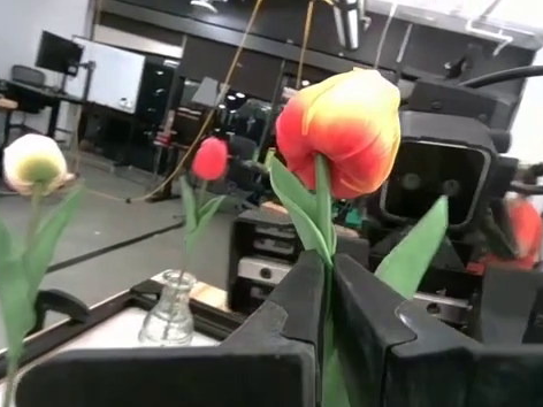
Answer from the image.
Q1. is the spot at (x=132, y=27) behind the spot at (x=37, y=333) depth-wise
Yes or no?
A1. yes

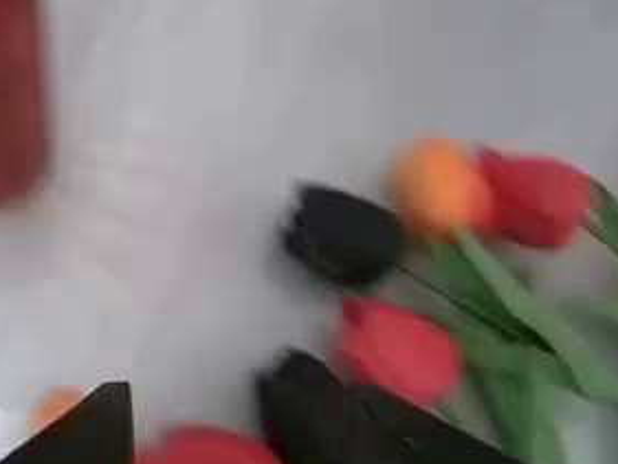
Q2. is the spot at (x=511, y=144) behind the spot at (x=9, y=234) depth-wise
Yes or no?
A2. yes

